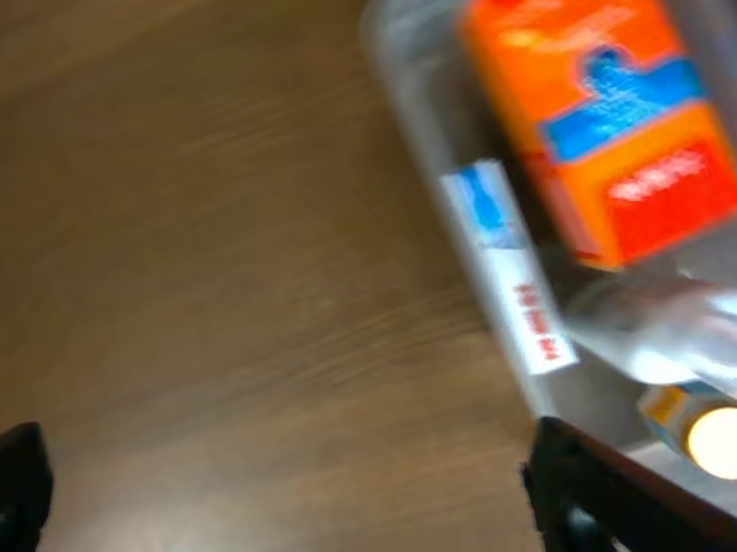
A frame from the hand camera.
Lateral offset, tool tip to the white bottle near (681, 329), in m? Approximately 0.166 metres to the right.
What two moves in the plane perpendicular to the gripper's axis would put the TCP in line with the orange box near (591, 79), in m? Shift 0.135 metres to the right and 0.044 metres up.
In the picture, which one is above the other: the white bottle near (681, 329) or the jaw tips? The white bottle near (681, 329) appears above the jaw tips in the picture.
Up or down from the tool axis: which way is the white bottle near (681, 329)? Go down.
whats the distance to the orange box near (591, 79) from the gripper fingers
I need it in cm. 22.8 centimetres.
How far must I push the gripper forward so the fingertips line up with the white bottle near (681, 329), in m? The white bottle near (681, 329): 0.117 metres.
